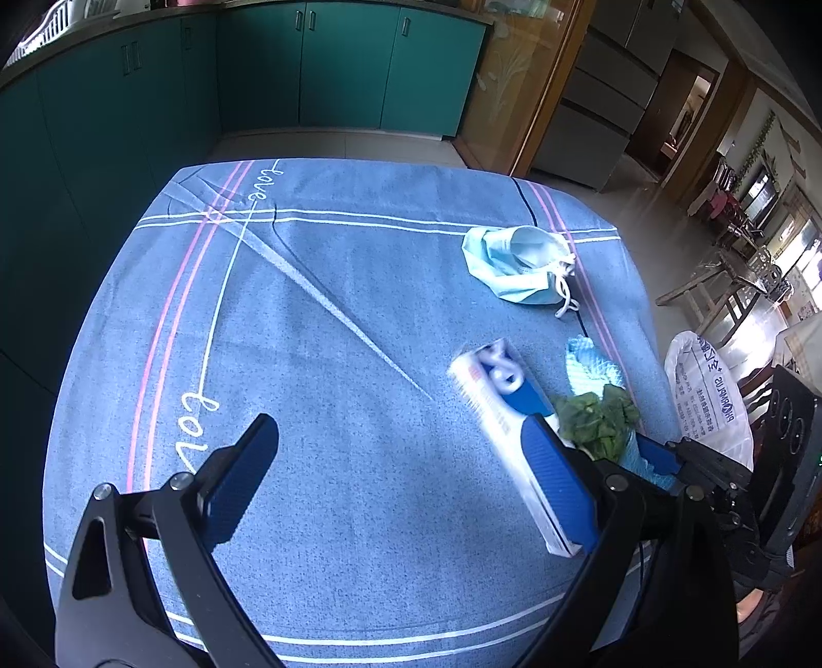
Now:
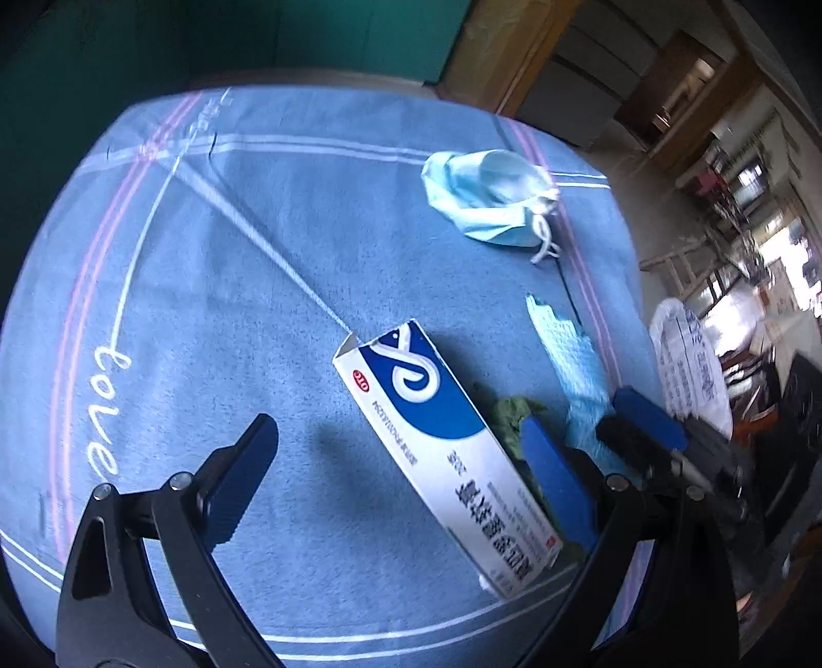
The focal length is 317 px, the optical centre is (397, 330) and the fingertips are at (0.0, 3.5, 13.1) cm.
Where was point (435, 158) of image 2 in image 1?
[472, 233]
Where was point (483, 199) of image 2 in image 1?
[513, 266]
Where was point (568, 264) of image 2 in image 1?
[587, 315]
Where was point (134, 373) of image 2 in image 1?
[223, 416]
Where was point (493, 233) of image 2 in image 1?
[523, 295]
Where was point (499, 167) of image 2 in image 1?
[525, 239]
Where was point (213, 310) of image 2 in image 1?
[296, 365]
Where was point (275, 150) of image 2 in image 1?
[332, 223]
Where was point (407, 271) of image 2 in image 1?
[455, 332]
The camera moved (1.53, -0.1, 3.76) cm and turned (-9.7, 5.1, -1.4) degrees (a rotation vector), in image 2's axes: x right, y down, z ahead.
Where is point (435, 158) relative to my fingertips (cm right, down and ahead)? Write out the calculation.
Same point in image 1: (472, 233)
Lens distortion: too large to triangulate
Depth ≈ 17.8 cm
Right of the camera ≈ 2.4 cm
Down from the camera ≈ -10.9 cm
Offset = (right, down, depth) − fingertips = (2.4, -10.9, 17.8) − (0.0, 3.5, 13.1) = (2.4, -14.4, 4.7) cm
Between the fingers? no
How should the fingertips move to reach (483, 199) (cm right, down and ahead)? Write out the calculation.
Same point in image 1: (513, 266)
Lens distortion: too large to triangulate
Depth ≈ 17.8 cm
Right of the camera ≈ 5.3 cm
Down from the camera ≈ -8.1 cm
Offset = (right, down, depth) − fingertips = (5.3, -8.1, 17.8) − (0.0, 3.5, 13.1) = (5.3, -11.6, 4.7) cm
Between the fingers? no
